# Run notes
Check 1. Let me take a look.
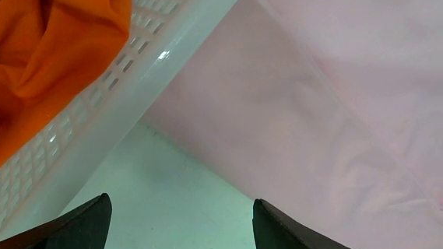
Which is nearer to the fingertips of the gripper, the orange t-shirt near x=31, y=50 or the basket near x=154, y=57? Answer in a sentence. The jaws are nearer to one of the orange t-shirt near x=31, y=50 and the basket near x=154, y=57, namely the basket.
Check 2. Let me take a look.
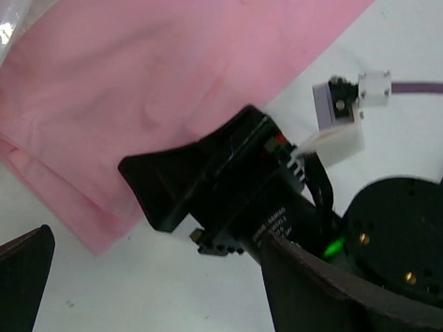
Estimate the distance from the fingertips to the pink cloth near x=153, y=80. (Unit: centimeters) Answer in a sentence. The distance from the fingertips to the pink cloth near x=153, y=80 is 21.4 centimetres.
